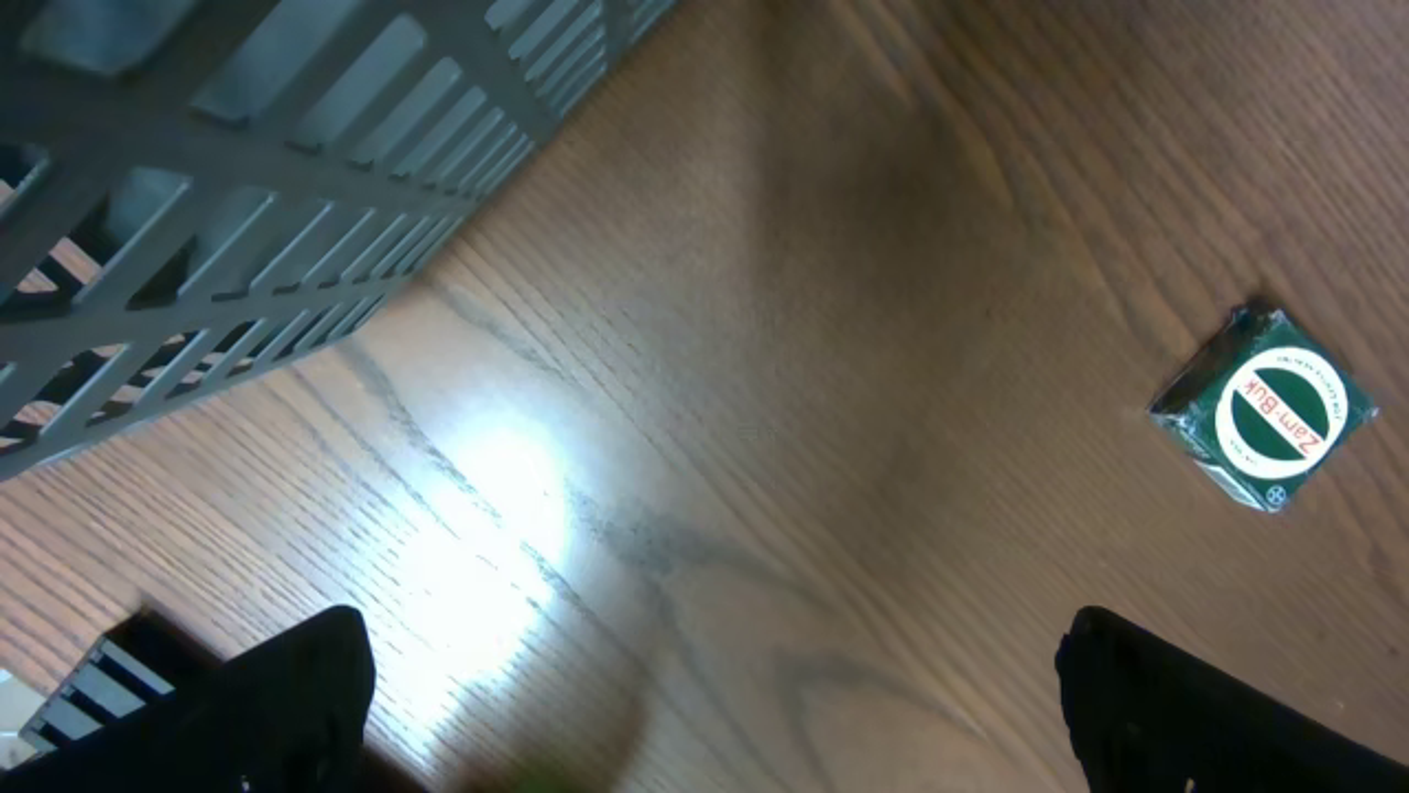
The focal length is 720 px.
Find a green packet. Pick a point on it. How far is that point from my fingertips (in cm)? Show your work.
Where the fingertips would meet: at (703, 651), depth ~ 9.5 cm
Green packet: at (1260, 408), depth ~ 30.1 cm
Forward = object depth - fingertip depth = 30.1 - 9.5 = 20.6 cm
Right of the fingertips ~ 23.5 cm
Down from the fingertips ~ -2.9 cm
Straight-line distance = sqrt(forward**2 + right**2 + down**2) = sqrt(20.6**2 + 23.5**2 + (-2.9)**2) = 31.4 cm
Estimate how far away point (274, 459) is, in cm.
30.7
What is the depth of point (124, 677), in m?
0.301
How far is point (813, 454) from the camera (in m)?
0.317
